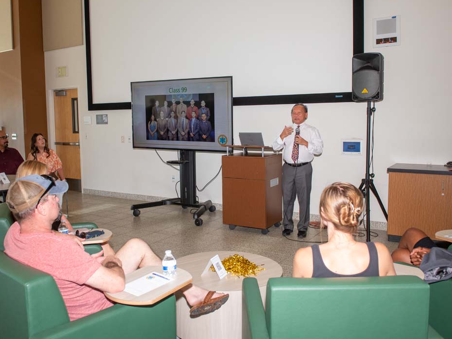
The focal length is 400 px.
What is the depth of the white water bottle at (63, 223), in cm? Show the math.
Edge pixels: (64, 215), (61, 232)
Real size: about 13.8 cm
Size in pixels = sqrt((64 - 61)^2 + (232 - 215)^2) = 17 px
Distance = focal length * real size / size in pixels = 400 * 13.8 / 17 = 324.7 cm
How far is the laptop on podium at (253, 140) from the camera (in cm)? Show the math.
Edge pixels: (239, 139), (263, 139)
Real size: about 31.4 cm
Size in pixels = 263 - 239 = 24 px
Distance = focal length * real size / size in pixels = 400 * 31.4 / 24 = 523.3 cm
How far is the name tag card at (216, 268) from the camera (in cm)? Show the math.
Edge pixels: (214, 255), (203, 275)
Real size: about 14.8 cm
Size in pixels = sqrt((214 - 203)^2 + (275 - 255)^2) = 23 px
Distance = focal length * real size / size in pixels = 400 * 14.8 / 23 = 257.4 cm
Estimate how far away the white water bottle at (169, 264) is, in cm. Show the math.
Edge pixels: (168, 249), (170, 276)
Real size: about 13.9 cm
Size in pixels = sqrt((170 - 168)^2 + (276 - 249)^2) = 27 px
Distance = focal length * real size / size in pixels = 400 * 13.9 / 27 = 205.9 cm
